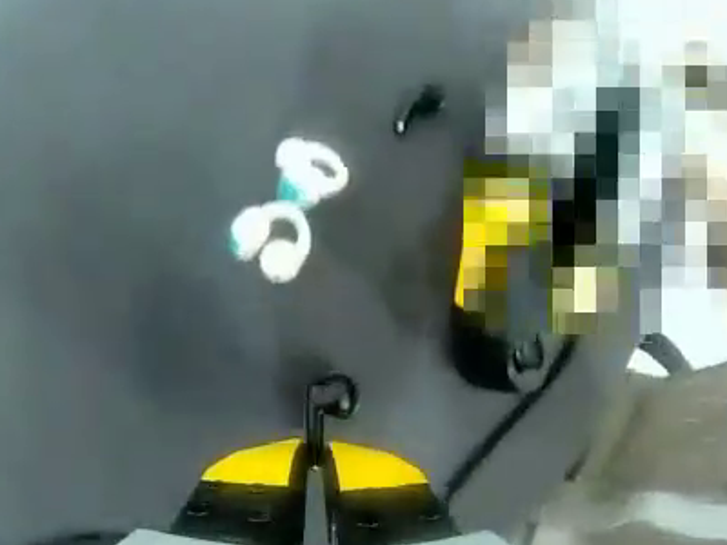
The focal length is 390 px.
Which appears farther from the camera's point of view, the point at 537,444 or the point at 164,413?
the point at 537,444

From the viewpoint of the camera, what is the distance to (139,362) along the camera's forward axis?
121mm

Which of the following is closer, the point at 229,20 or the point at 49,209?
the point at 49,209

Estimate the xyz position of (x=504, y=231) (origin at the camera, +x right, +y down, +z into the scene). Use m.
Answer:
(0.052, -0.015, 0.135)

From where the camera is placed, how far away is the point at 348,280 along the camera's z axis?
0.476 ft

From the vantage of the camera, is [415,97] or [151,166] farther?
[415,97]

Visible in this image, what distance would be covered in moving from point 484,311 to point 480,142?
0.088m

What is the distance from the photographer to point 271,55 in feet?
0.533

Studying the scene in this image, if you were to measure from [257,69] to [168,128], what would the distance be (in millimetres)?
51

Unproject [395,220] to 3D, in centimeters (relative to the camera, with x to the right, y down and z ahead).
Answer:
(1.3, -2.1, 15.5)

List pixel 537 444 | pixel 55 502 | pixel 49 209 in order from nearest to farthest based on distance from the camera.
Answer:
pixel 55 502 → pixel 49 209 → pixel 537 444

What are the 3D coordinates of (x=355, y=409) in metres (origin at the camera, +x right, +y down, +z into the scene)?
(-0.002, 0.050, 0.135)

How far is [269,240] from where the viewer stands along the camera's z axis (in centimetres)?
13.4

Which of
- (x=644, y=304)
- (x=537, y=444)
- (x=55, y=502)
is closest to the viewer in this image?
(x=55, y=502)

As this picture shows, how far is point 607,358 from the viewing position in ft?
0.547

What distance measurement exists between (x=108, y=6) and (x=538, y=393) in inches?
12.44

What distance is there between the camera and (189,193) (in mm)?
139

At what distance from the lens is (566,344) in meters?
0.162

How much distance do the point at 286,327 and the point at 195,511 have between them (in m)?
0.080

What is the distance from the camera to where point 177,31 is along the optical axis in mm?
156

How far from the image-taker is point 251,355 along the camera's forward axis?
13.2 centimetres

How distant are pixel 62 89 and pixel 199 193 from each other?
0.108 meters

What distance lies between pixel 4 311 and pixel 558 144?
0.787 ft
